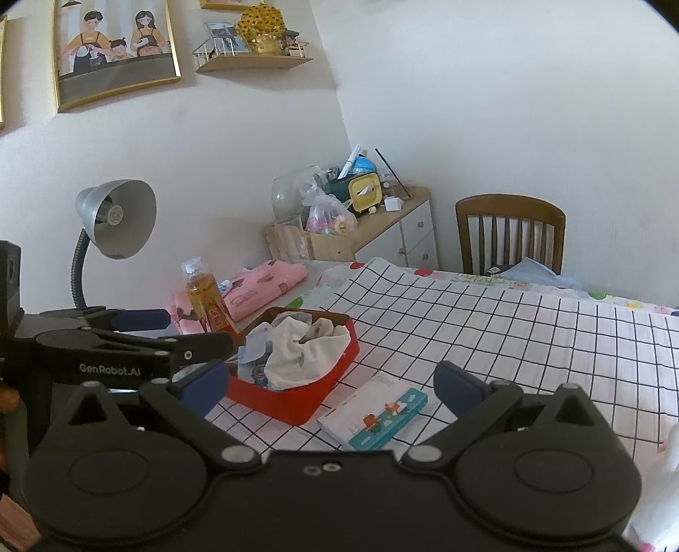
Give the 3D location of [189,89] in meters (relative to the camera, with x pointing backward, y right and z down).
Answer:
(-0.762, -0.441, -0.617)

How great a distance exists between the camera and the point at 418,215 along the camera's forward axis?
1169 mm

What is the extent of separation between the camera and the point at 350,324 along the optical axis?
19.31 inches

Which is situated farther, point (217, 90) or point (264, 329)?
point (217, 90)

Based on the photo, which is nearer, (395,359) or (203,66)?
(395,359)

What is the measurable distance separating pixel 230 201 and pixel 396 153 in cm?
73.9

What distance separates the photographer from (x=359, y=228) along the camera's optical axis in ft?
3.33

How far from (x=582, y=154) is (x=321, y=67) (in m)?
1.13

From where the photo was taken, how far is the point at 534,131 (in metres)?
0.86

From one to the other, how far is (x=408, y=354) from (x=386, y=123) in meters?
1.09

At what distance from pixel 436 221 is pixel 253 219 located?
76.8 centimetres

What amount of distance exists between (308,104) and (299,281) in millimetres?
812

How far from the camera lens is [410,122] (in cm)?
114.1

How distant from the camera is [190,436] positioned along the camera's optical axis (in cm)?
5.9

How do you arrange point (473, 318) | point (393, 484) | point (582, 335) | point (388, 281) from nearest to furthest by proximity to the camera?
point (393, 484)
point (582, 335)
point (473, 318)
point (388, 281)

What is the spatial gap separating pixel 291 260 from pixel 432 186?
2.266 feet

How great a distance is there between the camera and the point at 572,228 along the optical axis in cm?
93.2

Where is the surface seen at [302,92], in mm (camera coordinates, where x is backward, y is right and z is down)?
(-1108, -122, -801)

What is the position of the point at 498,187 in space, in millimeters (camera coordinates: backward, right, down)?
(-1061, 639, -393)

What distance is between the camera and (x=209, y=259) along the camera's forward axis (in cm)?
91.9

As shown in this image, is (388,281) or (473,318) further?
(388,281)

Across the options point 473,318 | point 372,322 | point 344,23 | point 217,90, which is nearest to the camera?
point 473,318

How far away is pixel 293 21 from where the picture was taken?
991 mm
